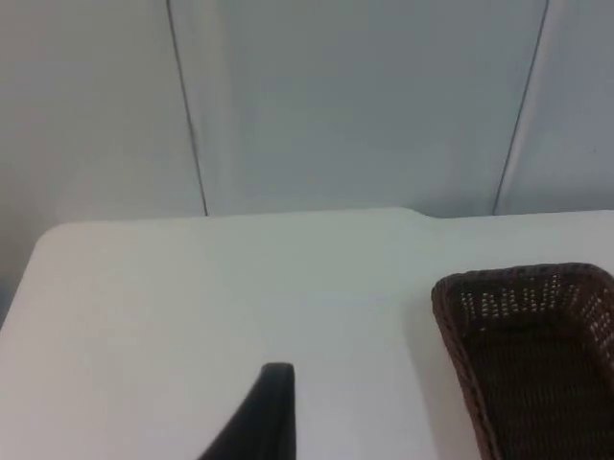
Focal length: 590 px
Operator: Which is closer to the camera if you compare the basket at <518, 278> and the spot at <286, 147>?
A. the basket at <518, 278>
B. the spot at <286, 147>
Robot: A
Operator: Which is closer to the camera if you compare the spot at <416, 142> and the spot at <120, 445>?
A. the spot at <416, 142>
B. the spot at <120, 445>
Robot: B
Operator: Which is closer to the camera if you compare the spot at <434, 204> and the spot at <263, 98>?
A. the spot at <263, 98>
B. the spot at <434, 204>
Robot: A
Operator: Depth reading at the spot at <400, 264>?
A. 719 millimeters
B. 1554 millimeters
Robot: A
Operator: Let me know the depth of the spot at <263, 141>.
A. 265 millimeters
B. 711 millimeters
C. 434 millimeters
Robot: B
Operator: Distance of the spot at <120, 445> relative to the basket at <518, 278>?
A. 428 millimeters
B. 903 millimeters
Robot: A
